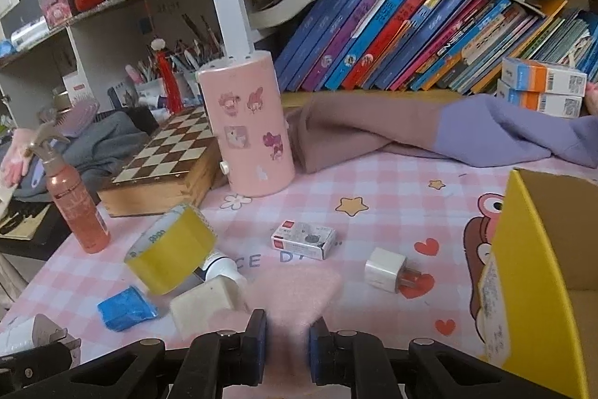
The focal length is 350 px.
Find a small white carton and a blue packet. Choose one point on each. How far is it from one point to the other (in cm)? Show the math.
Small white carton: pixel (303, 239), depth ≈ 32.8 cm
Blue packet: pixel (127, 309), depth ≈ 29.1 cm
Gap in the image plane ≈ 17.2 cm
Depth gap = 32.8 - 29.1 = 3.7 cm
Total distance = √(gap in the image plane² + depth gap²) = √(17.2² + 3.7²) = 17.6 cm
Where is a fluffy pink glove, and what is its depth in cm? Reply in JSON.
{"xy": [296, 293], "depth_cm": 13.3}
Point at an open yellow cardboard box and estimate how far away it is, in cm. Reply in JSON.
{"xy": [526, 269], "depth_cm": 15.9}
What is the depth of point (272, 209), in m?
0.40
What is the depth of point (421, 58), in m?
0.48
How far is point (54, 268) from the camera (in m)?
0.39
